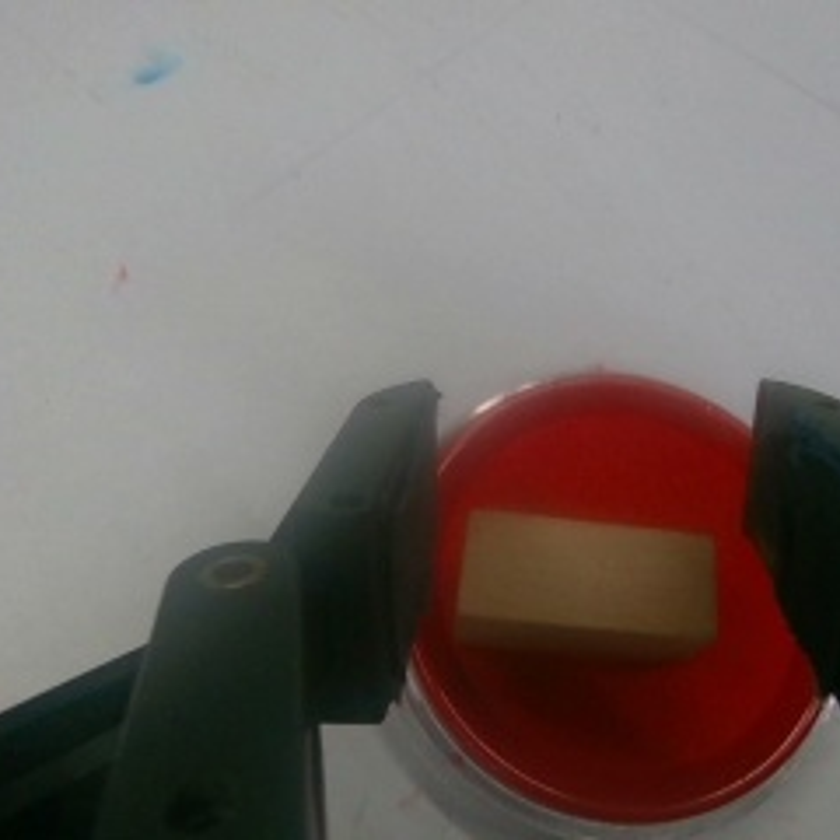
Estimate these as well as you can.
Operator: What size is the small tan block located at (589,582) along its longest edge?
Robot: 29 millimeters
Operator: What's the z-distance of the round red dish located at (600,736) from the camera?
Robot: 116 millimeters
